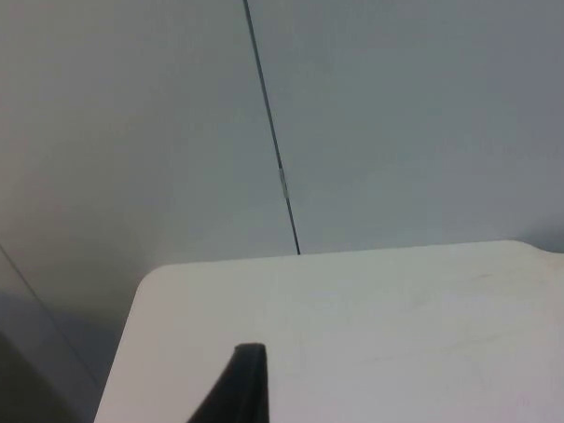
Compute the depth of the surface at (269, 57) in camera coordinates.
56.8 cm.
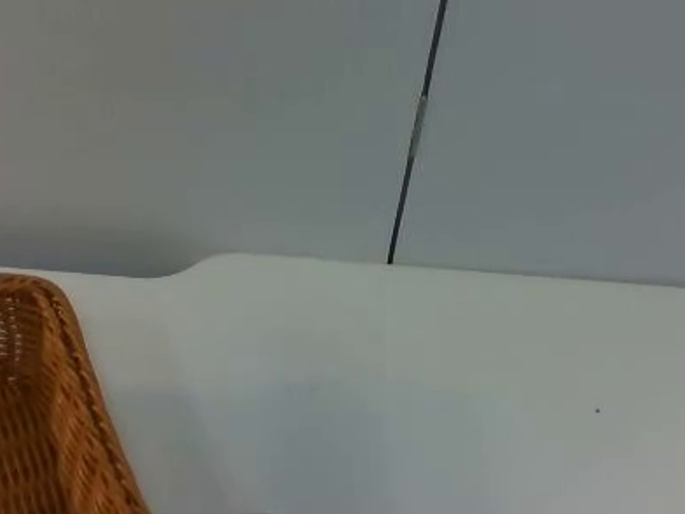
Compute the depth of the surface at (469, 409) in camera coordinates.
65.1 cm.
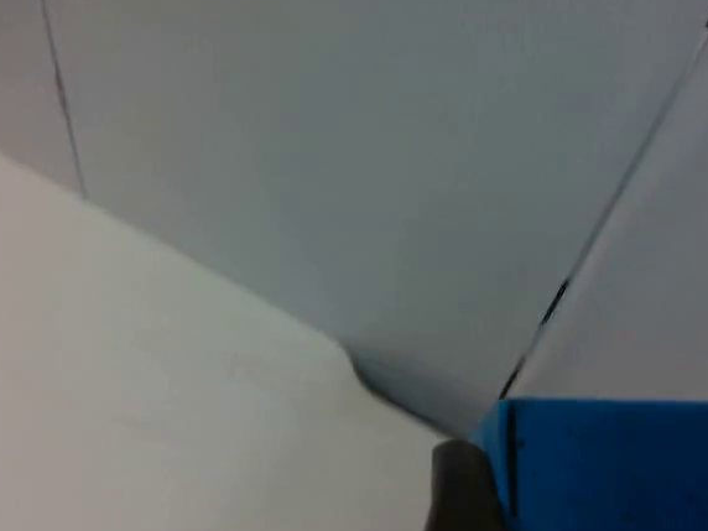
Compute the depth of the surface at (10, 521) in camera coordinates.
47.8 cm.
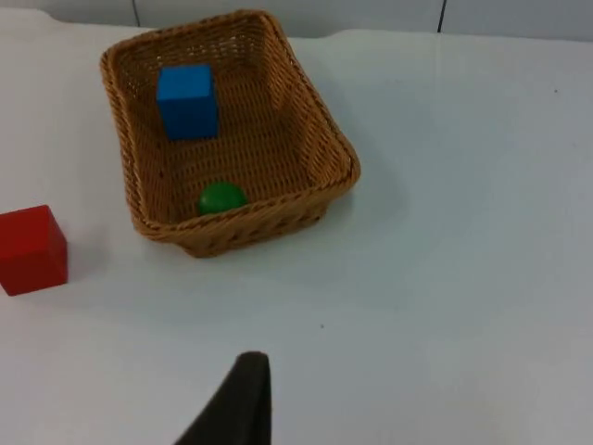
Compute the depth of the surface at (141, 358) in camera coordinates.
43.0 cm.
